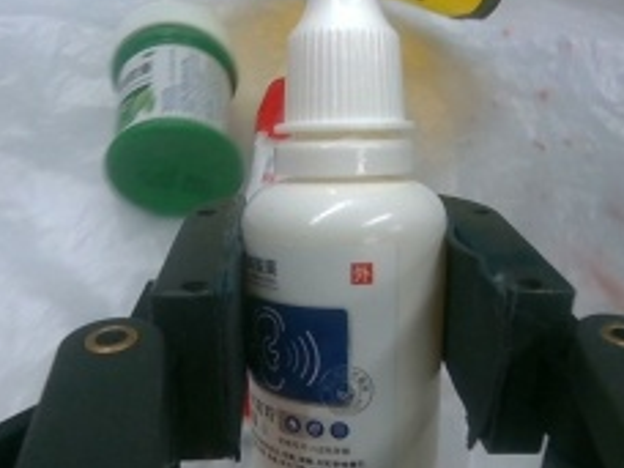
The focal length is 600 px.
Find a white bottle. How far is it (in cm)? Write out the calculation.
Pixel: (343, 225)
Edges: (247, 251), (442, 251)
Size in the image = 442 - 247 = 195 px
Actual size ~ 3.0 cm
Distance from the camera = focal length * actual size / size in the image = 600 * 3.0 / 195 = 9.2 cm
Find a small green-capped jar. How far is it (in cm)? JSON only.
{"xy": [171, 157], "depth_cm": 16.7}
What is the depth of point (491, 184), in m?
0.201
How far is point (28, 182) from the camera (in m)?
0.187
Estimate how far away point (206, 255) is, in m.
0.084
